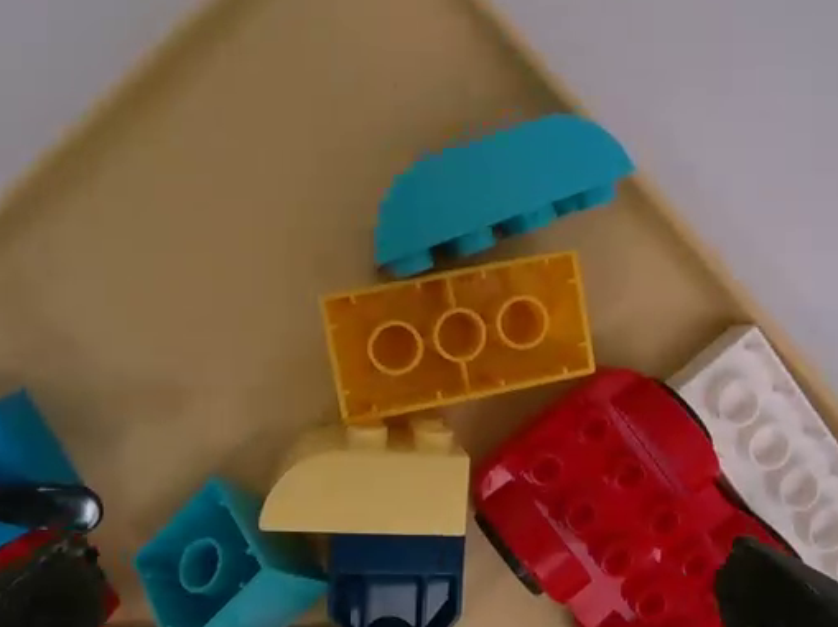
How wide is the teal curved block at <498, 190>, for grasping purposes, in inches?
About 1.0 in
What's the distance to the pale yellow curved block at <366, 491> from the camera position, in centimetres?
About 15.3 cm
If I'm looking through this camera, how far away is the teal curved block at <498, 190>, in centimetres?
About 15.1 cm
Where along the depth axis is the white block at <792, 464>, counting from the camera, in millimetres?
About 181 mm
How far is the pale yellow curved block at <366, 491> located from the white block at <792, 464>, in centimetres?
About 12.3 cm
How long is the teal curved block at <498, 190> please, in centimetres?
About 6.3 cm
